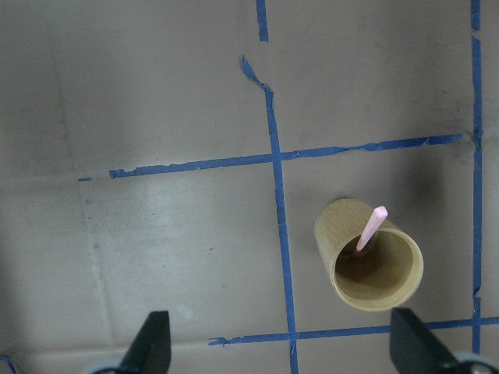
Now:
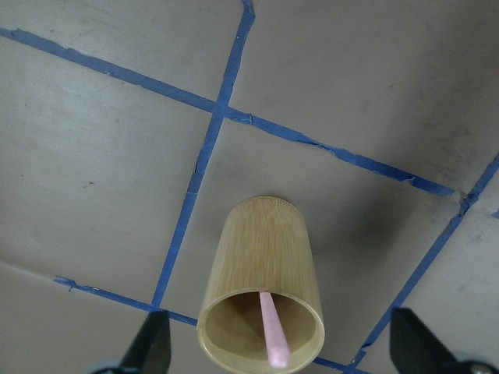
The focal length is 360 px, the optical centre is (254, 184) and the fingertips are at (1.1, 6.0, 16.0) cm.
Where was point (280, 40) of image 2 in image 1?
[293, 97]
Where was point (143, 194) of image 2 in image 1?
[249, 240]
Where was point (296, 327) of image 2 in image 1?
[397, 255]
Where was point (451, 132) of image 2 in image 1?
[434, 97]
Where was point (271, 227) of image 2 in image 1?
[348, 210]
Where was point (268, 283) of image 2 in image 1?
[363, 227]
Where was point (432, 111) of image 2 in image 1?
[412, 91]
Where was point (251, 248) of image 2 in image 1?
[341, 222]
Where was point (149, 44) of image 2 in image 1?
[217, 138]
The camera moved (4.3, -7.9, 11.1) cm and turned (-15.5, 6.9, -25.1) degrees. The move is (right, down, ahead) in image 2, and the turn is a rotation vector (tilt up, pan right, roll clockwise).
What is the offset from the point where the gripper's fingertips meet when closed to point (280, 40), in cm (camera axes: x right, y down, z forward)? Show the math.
In image 1: (293, 97)
Lens distortion: small
Corrected for the turn = (293, 97) rotated by (15.5, -6.9, 25.1) degrees = (311, 8)
Parallax in y = 8 - 40 = -32 px
Pixels from centre = 8 - 184 = -176 px
Depth = (focal length * move down - pixels from centre * move ahead) / parallax = (360 * (-7.9) - (-176) * 11.1) / (-32) = (-2844 - (-1953.6)) / (-32) = -890.4 / (-32) = 27.8 cm
Right of the camera = (x - centre x) * depth / focal length = (280 - 254) * 27.8 / 360 = 2.0 cm
Down from the camera = (y - centre y) * depth / focal length = (40 - 184) * 27.8 / 360 = -11.1 cm
Offset = (right, down, depth) - fingertips = (2.0, -11.1, 27.8) - (1.1, 6.0, 16.0) = (0.9, -17.1, 11.8) cm
Would closing now pinch that exact spot? no
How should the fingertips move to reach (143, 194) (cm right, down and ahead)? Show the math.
In image 1: (249, 240)
Lens distortion: small
Corrected for the turn = (249, 240) rotated by (15.5, -6.9, 25.1) degrees = (204, 128)
Parallax in y = 128 - 194 = -66 px
Pixels from centre = 128 - 184 = -56 px
Depth = (focal length * move down - pixels from centre * move ahead) / parallax = (360 * (-7.9) - (-56) * 11.1) / (-66) = (-2844 - (-621.6)) / (-66) = -2222.4 / (-66) = 33.7 cm
Right of the camera = (x - centre x) * depth / focal length = (143 - 254) * 33.7 / 360 = -10.4 cm
Down from the camera = (y - centre y) * depth / focal length = (194 - 184) * 33.7 / 360 = 0.9 cm
Offset = (right, down, depth) - fingertips = (-10.4, 0.9, 33.7) - (1.1, 6.0, 16.0) = (-11.5, -5.1, 17.7) cm
Would closing now pinch that exact spot? no
